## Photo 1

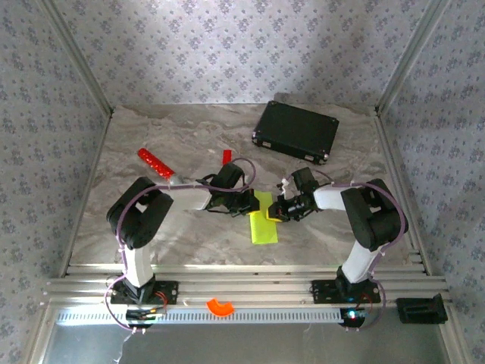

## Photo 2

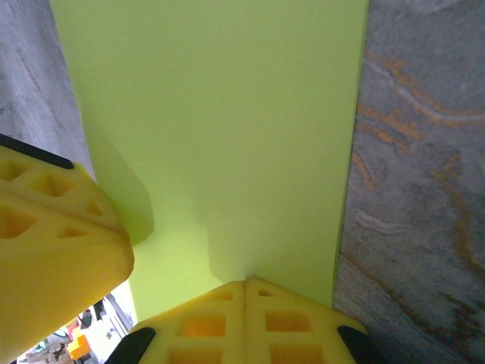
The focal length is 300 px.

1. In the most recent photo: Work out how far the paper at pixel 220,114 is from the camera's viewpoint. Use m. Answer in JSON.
{"answer_m": 0.075}
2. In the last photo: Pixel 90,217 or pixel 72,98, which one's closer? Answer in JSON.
{"answer": "pixel 90,217"}
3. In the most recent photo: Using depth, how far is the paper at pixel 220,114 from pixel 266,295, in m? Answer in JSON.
{"answer_m": 0.050}
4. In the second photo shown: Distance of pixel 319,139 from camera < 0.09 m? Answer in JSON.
{"answer": true}
